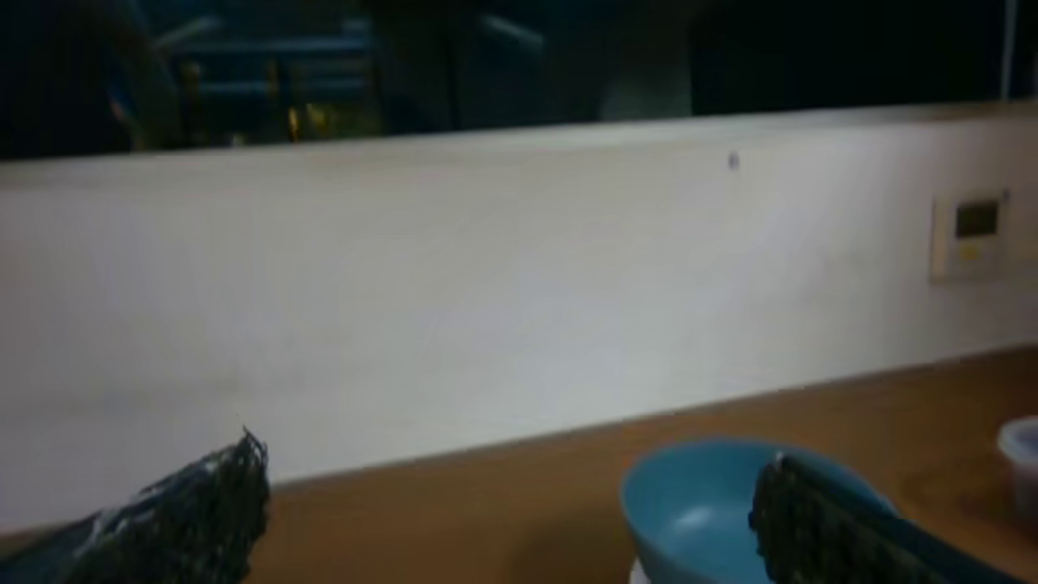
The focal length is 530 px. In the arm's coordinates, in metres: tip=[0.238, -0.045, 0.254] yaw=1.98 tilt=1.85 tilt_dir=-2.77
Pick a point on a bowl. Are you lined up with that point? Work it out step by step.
Bowl: pixel (686, 493)
Going straight down, the gripper lands: below the image
Offset right in the image ≈ 0.118 m
Offset up in the image ≈ 0.298 m
Image right, in the arm's axes = (cos(yaw), sin(yaw)) = (cos(1.98), sin(1.98)) = (-0.398, 0.917)
Image up, in the arm's axes = (-sin(yaw), cos(yaw)) = (-0.917, -0.398)
Move = offset right × image right + offset up × image up = 0.118 × (-0.398, 0.917) + 0.298 × (-0.917, -0.398) = (-0.320, -0.010) m
Goal = tip + move = (0.238, -0.045) + (-0.320, -0.010) = (-0.082, -0.055) m
Length of the move = √((-0.320)² + (-0.010)²) = 0.320 m
Lined up (within 0.02 m)? 0.320 ≥ 0.02, so no
